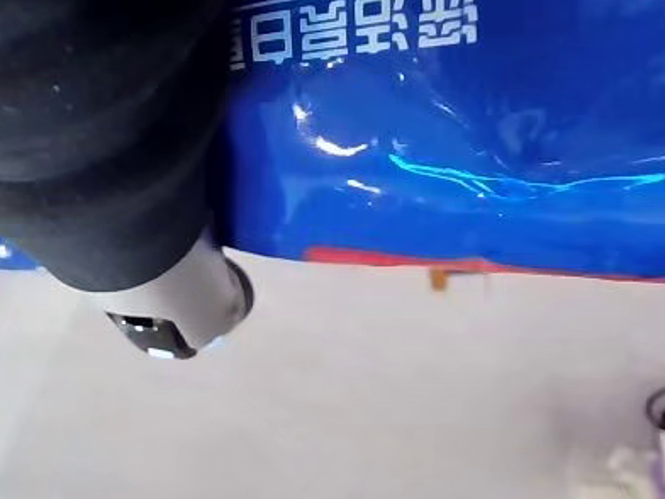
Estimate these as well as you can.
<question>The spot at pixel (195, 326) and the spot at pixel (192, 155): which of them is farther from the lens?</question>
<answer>The spot at pixel (195, 326) is farther.</answer>
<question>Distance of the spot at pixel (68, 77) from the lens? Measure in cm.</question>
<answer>The depth is 5.8 centimetres.</answer>
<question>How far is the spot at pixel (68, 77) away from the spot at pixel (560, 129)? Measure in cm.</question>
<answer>I'd say 7.1 centimetres.</answer>
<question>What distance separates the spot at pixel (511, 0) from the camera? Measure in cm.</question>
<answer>Maybe 7.7 centimetres.</answer>
